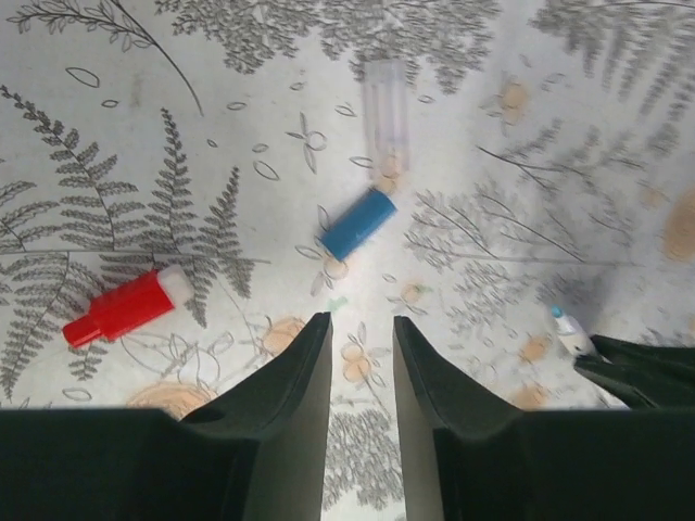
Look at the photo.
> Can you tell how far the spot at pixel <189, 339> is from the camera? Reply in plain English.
The distance between the lens and the spot at pixel <189, 339> is 17.9 cm.
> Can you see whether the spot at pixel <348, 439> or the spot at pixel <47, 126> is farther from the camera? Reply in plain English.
Between the spot at pixel <348, 439> and the spot at pixel <47, 126>, the one lying at greater depth is the spot at pixel <348, 439>.
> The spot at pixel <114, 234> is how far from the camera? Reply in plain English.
The spot at pixel <114, 234> has a depth from the camera of 15.7 cm.
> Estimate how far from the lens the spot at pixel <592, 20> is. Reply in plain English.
The camera's distance to the spot at pixel <592, 20> comes out to 18.9 cm.
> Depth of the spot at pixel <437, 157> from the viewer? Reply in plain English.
From the look of it, the spot at pixel <437, 157> is 18.7 cm from the camera.
